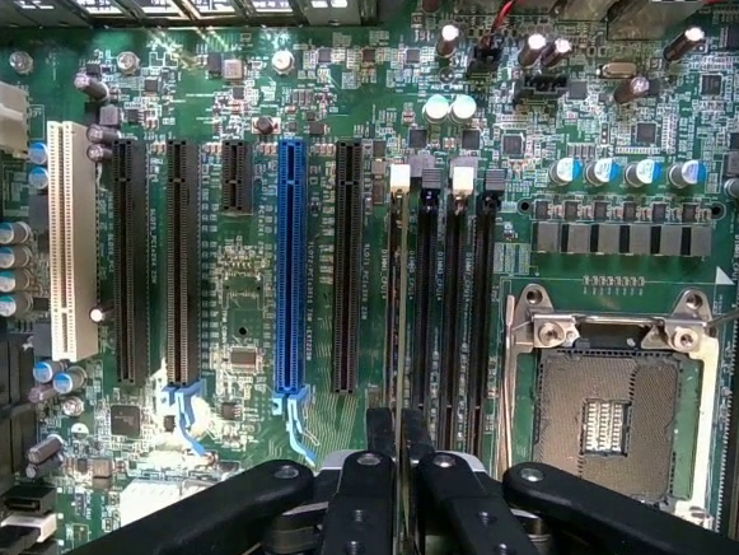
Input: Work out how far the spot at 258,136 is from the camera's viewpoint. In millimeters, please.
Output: 183 millimeters, roughly.
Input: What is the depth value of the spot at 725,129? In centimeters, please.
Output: About 17.6 centimeters from the camera.
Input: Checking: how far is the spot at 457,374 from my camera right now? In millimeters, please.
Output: The depth is 184 millimeters.
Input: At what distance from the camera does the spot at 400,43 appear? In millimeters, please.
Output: 178 millimeters or so.
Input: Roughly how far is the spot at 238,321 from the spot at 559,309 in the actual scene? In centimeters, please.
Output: ~11.8 centimeters
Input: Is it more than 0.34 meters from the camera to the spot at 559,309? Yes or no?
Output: No
